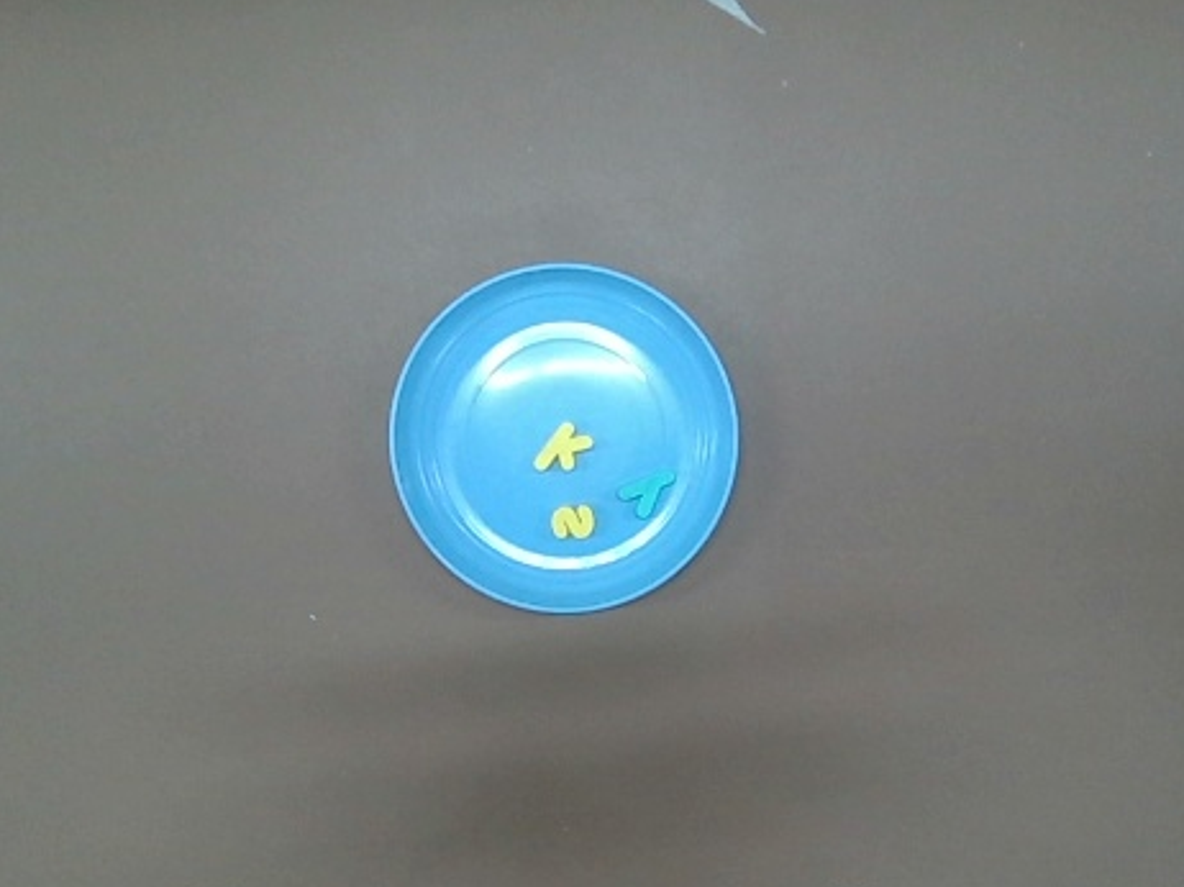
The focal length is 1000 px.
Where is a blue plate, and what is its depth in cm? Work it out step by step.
Pixel: (562, 414)
Edges: (390, 438), (736, 438)
Apparent size = 736 − 390 = 346 px
Real size ≈ 19.7 cm
Depth = focal length × real size / apparent size = 1000 × 19.7 / 346 = 56.9 cm
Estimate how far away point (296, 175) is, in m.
0.568
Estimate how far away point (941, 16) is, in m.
0.561
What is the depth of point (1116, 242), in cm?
57.5
